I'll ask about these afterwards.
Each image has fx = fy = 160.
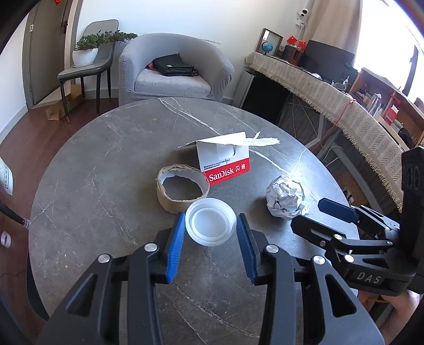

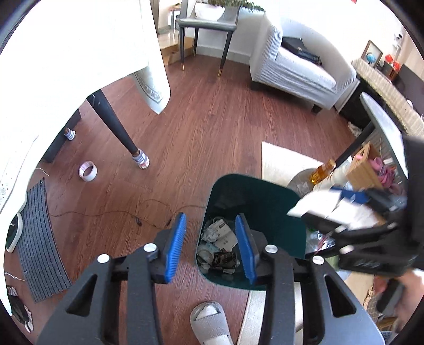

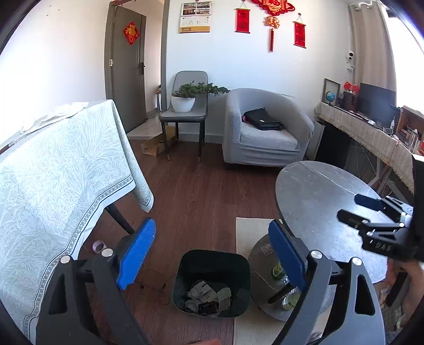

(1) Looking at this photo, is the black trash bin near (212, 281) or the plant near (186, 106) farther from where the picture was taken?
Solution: the plant
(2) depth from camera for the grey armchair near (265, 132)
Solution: 1.200 metres
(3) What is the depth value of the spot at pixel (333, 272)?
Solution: 0.060 metres
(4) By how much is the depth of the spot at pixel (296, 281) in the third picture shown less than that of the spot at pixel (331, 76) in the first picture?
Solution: 0.792 metres
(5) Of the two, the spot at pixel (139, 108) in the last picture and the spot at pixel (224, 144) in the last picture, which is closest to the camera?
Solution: the spot at pixel (224, 144) in the last picture
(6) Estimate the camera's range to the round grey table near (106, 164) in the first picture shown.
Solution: 0.155 metres
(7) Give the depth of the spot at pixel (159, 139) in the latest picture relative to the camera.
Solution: 1.796 metres
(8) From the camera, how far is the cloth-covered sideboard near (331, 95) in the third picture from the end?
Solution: 0.610 metres
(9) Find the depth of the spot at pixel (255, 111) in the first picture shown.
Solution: 1.475 metres
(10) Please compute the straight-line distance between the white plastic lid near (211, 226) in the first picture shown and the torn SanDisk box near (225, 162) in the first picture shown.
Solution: 0.082 metres
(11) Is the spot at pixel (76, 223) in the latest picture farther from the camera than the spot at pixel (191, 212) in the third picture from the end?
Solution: yes
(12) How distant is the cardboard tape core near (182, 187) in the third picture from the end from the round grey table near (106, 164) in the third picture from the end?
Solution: 0.091 metres
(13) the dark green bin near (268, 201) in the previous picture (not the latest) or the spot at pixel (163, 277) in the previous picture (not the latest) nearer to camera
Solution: the spot at pixel (163, 277) in the previous picture (not the latest)
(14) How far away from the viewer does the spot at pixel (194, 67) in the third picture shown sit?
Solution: 1.409 metres
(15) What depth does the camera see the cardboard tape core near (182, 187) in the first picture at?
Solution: 0.165 metres
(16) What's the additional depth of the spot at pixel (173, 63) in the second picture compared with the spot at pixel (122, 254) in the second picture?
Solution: 0.682 metres
